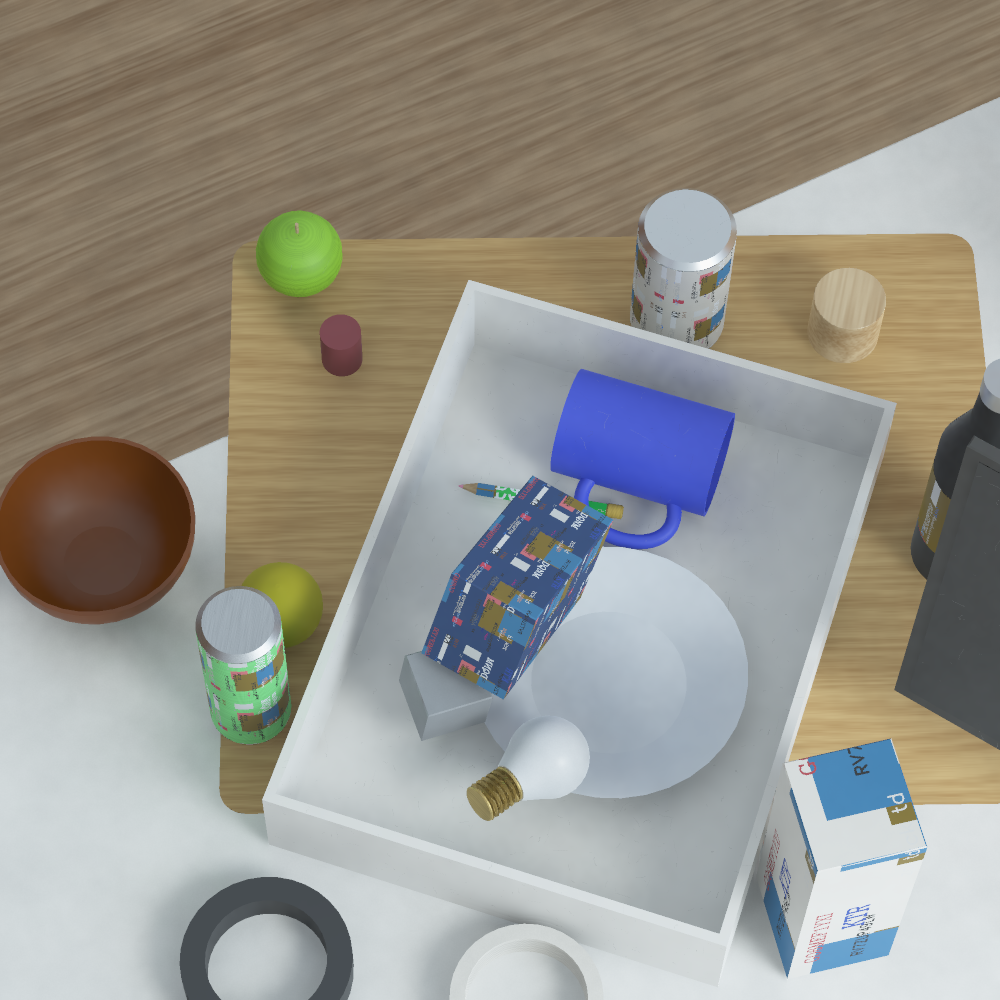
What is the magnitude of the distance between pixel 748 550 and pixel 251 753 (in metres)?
0.361

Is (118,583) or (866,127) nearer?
(118,583)

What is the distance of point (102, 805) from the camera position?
6.526ft

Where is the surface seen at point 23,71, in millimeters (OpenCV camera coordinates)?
(-472, -425, 3058)

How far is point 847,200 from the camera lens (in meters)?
2.213

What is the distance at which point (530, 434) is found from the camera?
2.116 metres

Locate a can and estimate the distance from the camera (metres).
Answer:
(683, 266), 2.043 metres

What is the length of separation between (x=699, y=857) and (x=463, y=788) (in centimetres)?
15.8

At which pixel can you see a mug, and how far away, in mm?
(641, 449), 2037 mm

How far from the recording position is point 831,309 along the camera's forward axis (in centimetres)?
211.5

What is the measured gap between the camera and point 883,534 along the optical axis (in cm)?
208.6

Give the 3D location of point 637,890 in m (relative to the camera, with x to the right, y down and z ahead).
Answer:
(0.087, 0.248, 1.962)

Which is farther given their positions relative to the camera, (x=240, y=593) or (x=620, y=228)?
(x=620, y=228)

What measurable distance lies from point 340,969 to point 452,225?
3.944 feet

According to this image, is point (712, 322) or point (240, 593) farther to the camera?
point (712, 322)

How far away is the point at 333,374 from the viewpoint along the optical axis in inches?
84.23

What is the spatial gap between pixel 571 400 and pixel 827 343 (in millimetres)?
203

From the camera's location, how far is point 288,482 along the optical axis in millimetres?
2100

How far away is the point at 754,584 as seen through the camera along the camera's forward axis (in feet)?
6.772
